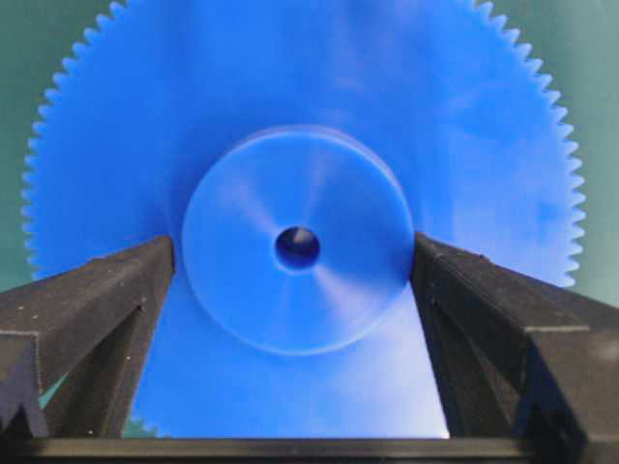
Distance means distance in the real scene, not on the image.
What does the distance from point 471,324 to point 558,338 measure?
2.5 cm

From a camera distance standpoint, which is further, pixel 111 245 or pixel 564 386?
pixel 111 245

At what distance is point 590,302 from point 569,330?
15 mm

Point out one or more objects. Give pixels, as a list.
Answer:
- raised hub (242,279)

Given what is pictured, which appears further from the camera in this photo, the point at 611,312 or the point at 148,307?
the point at 148,307

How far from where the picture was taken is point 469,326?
4.70 inches

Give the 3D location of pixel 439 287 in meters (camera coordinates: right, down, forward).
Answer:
(0.031, 0.013, 0.136)

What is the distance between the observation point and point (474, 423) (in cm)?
12.4

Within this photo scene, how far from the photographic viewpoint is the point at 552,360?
90mm

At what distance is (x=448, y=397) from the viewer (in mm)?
134

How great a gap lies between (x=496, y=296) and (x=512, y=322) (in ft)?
0.040

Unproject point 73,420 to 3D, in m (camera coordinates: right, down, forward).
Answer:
(-0.046, 0.039, 0.125)

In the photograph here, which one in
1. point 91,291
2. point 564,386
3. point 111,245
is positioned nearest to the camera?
point 564,386

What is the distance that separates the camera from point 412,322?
7.83 inches

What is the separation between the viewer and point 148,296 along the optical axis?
15.7cm

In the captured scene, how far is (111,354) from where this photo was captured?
0.452 ft

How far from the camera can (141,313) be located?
0.153 m

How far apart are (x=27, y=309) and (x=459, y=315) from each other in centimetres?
8.2
